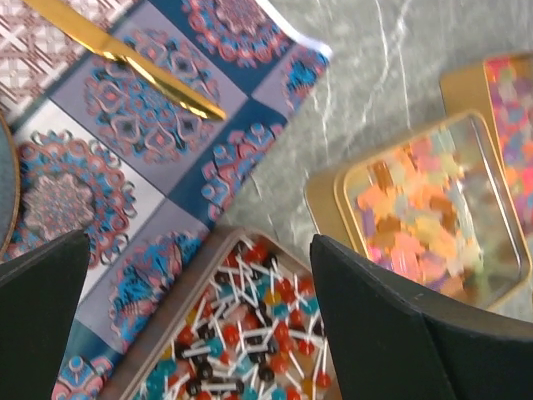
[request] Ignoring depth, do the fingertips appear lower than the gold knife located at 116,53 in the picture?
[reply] yes
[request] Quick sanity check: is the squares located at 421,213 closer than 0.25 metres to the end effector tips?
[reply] no
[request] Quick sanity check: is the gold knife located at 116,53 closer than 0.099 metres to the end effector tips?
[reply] no
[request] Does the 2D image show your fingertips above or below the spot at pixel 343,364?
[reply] above
